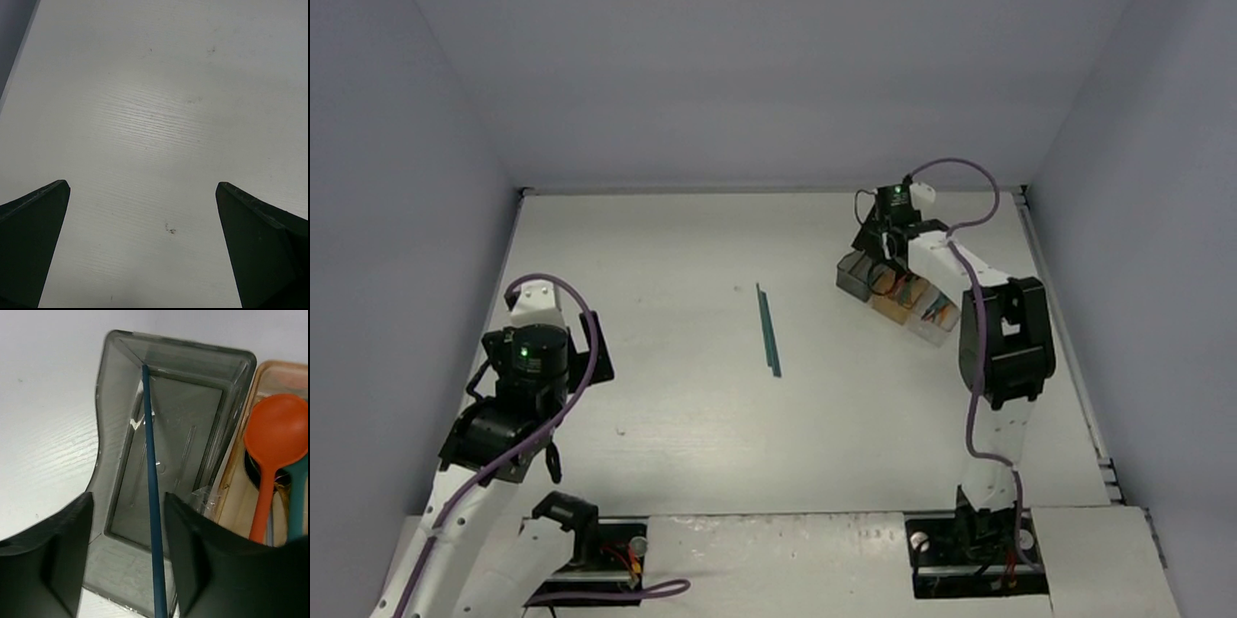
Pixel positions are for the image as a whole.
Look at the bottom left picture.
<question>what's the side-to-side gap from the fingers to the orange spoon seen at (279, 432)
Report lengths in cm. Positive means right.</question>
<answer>9.1</answer>
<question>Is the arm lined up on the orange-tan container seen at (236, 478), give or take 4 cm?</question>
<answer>no</answer>
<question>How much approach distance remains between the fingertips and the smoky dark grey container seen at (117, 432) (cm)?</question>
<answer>6.0</answer>
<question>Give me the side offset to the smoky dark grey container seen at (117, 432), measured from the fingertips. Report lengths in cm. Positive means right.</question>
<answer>-0.8</answer>
